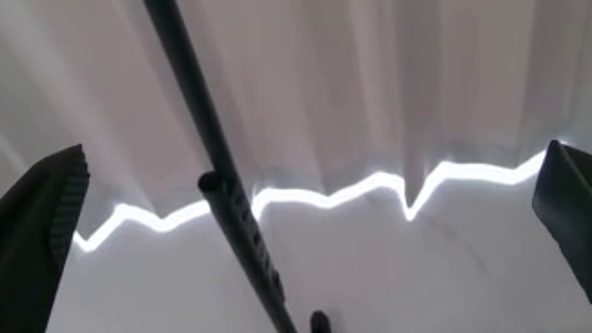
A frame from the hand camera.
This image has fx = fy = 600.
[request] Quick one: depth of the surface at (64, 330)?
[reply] approx. 1.26 m
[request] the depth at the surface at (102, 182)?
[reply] approx. 1.31 m
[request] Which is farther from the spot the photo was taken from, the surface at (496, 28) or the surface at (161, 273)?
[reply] the surface at (161, 273)
